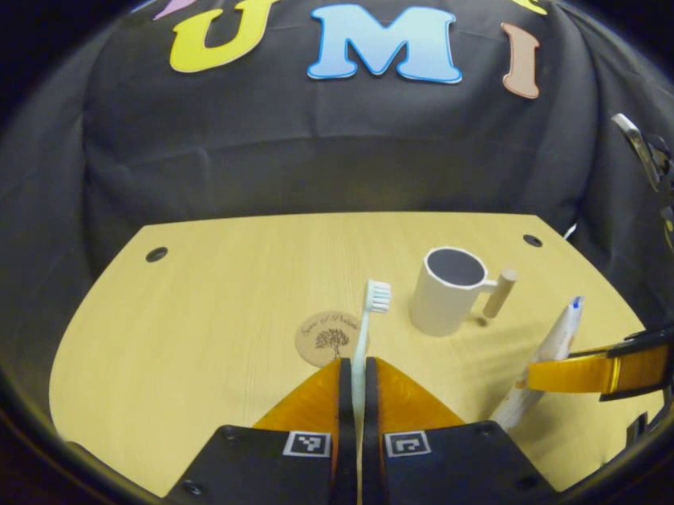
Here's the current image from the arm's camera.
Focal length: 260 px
Straight-line distance, the pale wooden counter at <196, 338> to the surface at <505, 230> (cm)? Just the number. -> 76.9
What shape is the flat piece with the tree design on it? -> It is a round, flat disc.
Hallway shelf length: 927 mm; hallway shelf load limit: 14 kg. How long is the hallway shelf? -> The hallway shelf is 927 mm long.
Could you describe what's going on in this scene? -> A gripper with orange fingers is holding a toothbrush over a light wooden table, with a white mug and a round decorated coaster nearby. Another orange-fingered gripper on the right holds a pale tube-like object. Behind the table hangs dark cloth decorated with big colorful letters.
I'm wondering how far the surface at <225, 140> is from the surface at <199, 108>. In cm, please. Just the number. -> 13.4
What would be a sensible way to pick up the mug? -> Grasp it by its handle, keeping it upright.
